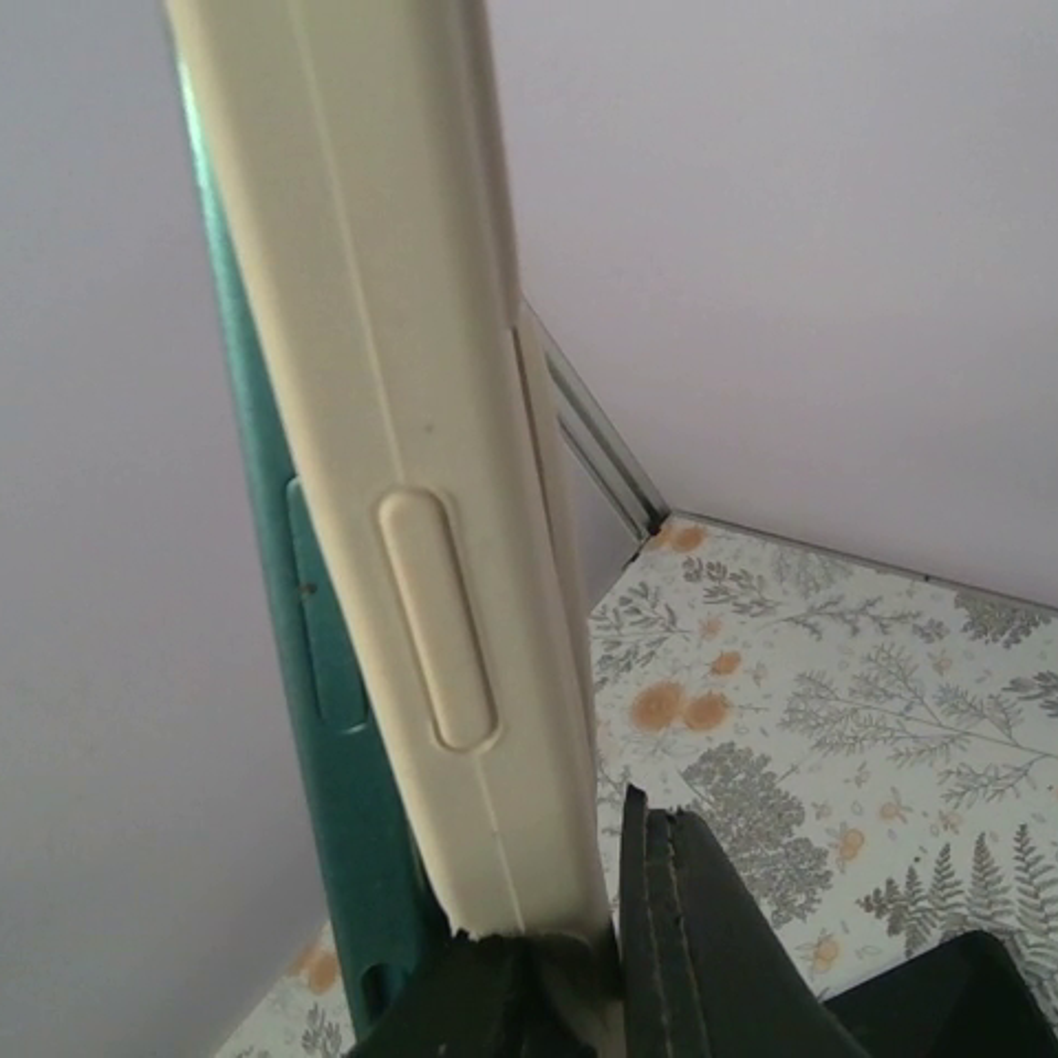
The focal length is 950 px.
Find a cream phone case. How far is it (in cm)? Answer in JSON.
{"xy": [342, 87], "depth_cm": 4.1}
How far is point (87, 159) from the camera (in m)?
0.544
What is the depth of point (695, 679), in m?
0.640
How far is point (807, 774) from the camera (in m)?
0.540
